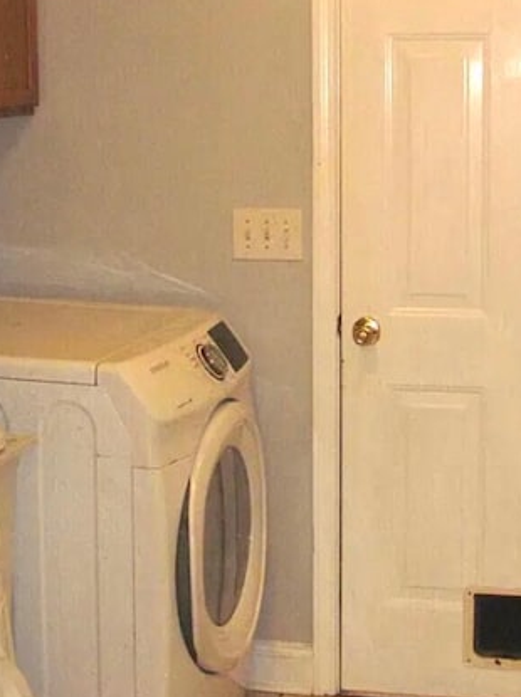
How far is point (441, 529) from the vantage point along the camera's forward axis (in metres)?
3.51

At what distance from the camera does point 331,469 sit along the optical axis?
352cm

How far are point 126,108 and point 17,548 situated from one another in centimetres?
111

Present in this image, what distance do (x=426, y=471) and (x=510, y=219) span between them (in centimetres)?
62

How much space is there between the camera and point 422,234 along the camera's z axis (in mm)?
3402

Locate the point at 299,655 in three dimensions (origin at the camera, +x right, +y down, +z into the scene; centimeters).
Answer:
(9, 73, 360)

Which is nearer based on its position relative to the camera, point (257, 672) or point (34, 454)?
point (34, 454)

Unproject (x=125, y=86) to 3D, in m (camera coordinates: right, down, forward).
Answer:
(-0.32, -0.61, 3.49)

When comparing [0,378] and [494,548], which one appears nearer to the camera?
[0,378]

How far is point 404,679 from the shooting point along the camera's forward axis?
3.59 m

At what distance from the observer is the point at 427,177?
3380 mm

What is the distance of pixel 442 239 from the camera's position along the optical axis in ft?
11.1

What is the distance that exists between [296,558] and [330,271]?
0.69 meters

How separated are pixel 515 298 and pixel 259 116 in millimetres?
712

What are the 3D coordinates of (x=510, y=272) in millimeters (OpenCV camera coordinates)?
(561, -170, 3376)

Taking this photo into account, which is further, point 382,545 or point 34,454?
point 382,545

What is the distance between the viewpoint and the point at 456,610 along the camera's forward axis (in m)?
3.54

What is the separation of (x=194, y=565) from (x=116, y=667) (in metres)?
0.25

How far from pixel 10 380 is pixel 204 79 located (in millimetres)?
932

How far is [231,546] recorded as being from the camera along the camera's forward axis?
333cm

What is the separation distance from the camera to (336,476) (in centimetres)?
353
